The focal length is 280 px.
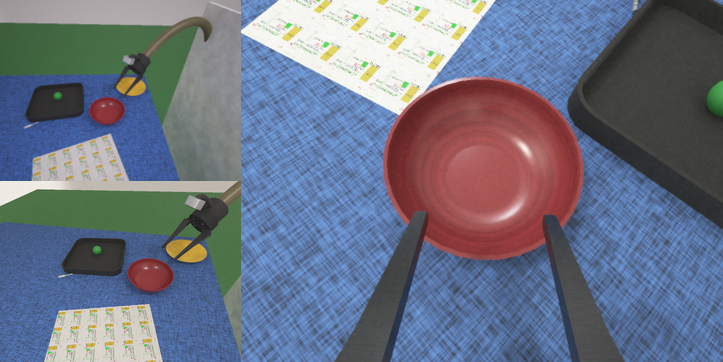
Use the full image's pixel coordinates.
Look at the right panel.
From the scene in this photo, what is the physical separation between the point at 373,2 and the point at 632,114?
32.8 cm

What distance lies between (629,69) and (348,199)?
13.18 inches

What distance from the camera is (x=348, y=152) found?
26.8 centimetres

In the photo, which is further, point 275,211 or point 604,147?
point 604,147

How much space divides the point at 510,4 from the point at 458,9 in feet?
0.219

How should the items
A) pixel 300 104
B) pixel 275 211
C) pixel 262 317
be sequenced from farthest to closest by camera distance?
1. pixel 300 104
2. pixel 275 211
3. pixel 262 317

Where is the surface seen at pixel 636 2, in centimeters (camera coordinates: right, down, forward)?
(20.0, -23.1, 36.7)

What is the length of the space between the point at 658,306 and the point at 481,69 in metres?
0.286

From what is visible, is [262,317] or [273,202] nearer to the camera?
[262,317]

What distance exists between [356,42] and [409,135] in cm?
15.2

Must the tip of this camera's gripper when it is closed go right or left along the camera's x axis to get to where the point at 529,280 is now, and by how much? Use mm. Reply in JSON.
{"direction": "right", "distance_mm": 38}

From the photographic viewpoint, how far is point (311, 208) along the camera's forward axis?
0.807 ft

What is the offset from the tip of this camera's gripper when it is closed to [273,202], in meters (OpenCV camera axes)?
(-0.182, 0.000, 0.099)

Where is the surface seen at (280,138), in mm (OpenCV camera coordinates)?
(-190, -40, 267)

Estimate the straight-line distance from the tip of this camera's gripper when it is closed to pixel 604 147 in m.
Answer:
0.200

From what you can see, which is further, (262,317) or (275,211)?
(275,211)

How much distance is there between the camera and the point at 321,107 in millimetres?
282

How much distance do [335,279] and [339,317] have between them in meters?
0.029

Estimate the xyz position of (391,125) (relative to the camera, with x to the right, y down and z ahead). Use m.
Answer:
(-0.090, -0.055, 0.282)

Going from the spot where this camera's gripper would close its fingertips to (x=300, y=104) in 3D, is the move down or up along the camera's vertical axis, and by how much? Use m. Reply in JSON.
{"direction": "up", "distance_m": 0.094}

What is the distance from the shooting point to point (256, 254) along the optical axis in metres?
0.229

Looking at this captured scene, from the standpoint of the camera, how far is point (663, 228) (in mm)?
266

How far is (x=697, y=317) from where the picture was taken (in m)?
0.239

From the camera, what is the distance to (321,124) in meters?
0.276

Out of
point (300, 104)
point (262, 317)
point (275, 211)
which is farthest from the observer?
point (300, 104)

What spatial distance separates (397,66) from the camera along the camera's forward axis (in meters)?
0.308

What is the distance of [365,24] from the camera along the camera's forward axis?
327mm
